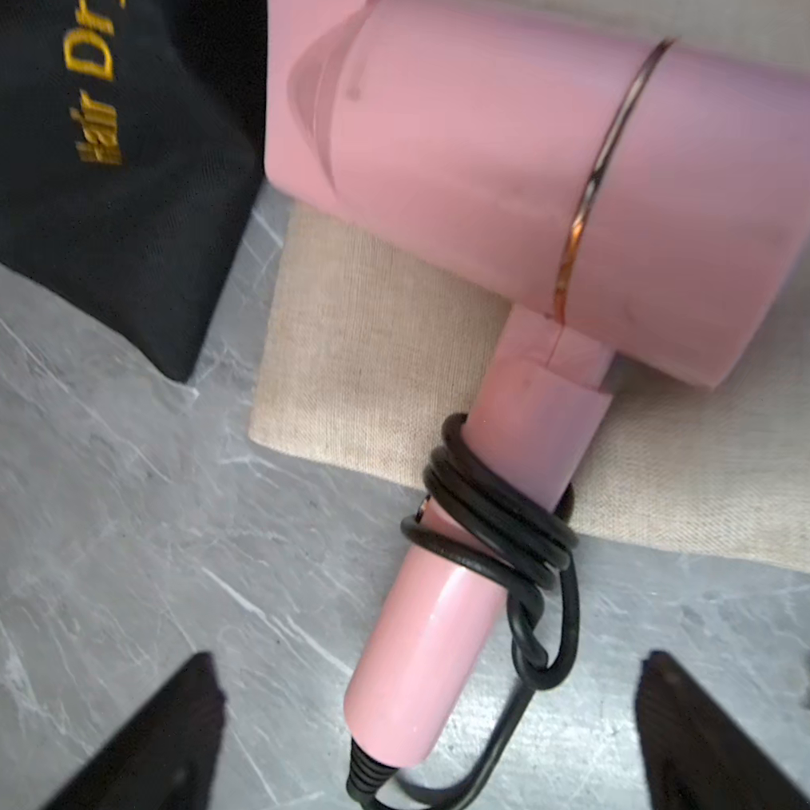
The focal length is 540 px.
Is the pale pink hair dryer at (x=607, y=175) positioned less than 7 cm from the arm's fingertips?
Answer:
Nope
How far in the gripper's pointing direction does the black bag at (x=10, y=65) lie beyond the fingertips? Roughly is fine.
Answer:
12 cm
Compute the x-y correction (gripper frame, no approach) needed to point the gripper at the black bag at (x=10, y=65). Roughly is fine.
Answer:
Left: 13 cm; up: 9 cm
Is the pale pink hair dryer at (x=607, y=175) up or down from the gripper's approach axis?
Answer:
Up
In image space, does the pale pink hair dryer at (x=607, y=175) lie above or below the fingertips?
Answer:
Above
